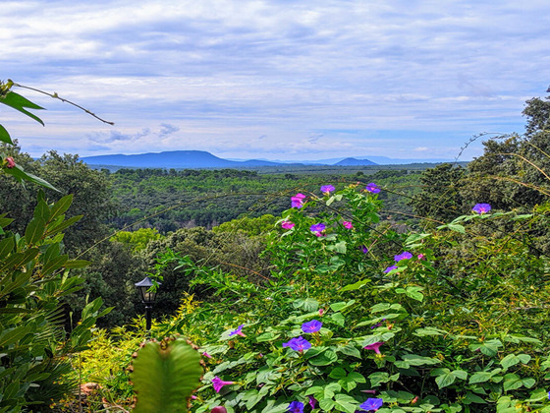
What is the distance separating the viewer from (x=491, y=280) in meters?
1.97

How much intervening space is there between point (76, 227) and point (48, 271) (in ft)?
58.9

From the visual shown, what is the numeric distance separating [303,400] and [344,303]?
0.30 meters

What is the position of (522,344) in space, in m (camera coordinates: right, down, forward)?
(0.81, 0.45, 1.65)

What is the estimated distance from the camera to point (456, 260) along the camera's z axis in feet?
6.87

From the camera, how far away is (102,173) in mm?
19297

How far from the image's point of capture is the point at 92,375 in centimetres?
197

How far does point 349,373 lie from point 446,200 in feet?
4.08

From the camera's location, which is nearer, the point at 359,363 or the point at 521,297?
the point at 359,363

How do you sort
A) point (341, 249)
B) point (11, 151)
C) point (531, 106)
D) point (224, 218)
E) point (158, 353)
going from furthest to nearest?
point (224, 218) → point (531, 106) → point (11, 151) → point (341, 249) → point (158, 353)

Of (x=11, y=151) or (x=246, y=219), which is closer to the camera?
(x=246, y=219)

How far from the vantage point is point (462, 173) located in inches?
109

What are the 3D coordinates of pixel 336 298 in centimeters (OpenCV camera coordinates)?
(21, 31, 170)

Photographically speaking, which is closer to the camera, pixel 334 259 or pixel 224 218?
pixel 334 259

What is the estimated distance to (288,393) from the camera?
152cm

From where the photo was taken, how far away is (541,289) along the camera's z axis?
6.23 feet

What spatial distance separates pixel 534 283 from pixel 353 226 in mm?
757

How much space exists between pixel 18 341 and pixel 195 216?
2880cm

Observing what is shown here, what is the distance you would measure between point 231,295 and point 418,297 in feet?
2.45

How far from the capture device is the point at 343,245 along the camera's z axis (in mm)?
1675

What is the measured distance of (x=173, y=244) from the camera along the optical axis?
2080 centimetres

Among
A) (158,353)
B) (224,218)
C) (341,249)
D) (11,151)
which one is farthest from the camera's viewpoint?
(224,218)

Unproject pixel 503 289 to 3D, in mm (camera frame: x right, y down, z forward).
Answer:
(834, 303, 1853)
